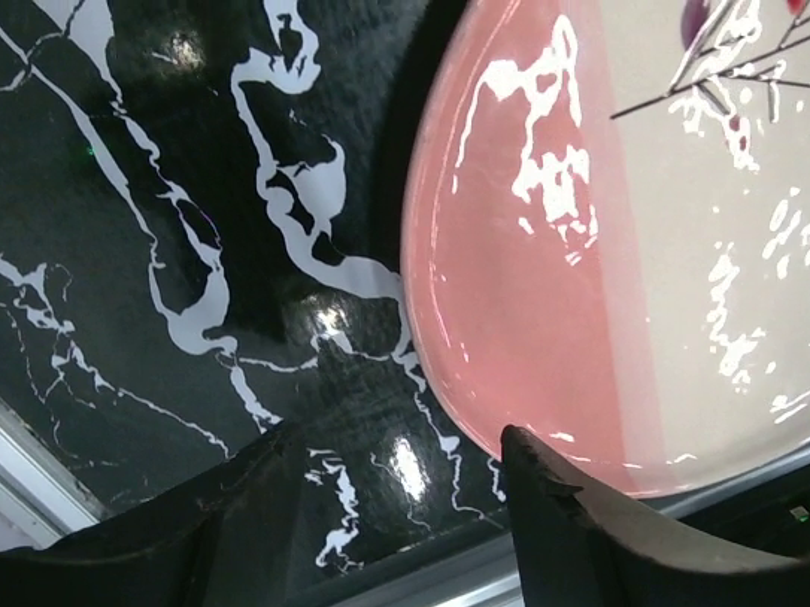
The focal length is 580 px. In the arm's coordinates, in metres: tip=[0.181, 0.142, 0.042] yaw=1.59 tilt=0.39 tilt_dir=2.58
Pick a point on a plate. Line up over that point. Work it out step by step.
Plate: pixel (645, 234)
Spot straight below the gripper: (382, 367)
Error right in the image ≈ 0.075 m
Error up in the image ≈ 0.041 m
Image right, in the arm's axes = (cos(yaw), sin(yaw)) = (cos(1.59), sin(1.59)) = (-0.019, 1.000)
Image up, in the arm's axes = (-sin(yaw), cos(yaw)) = (-1.000, -0.019)
Move = error right × image right + error up × image up = 0.075 × (-0.019, 1.000) + 0.041 × (-1.000, -0.019) = (-0.042, 0.074) m
Target = tip + move = (0.181, 0.142) + (-0.042, 0.074) = (0.139, 0.216) m
Length of the move = √((-0.042)² + 0.074²) = 0.085 m
Lined up before moving (within 0.02 m)? 0.085 ≥ 0.02, so no
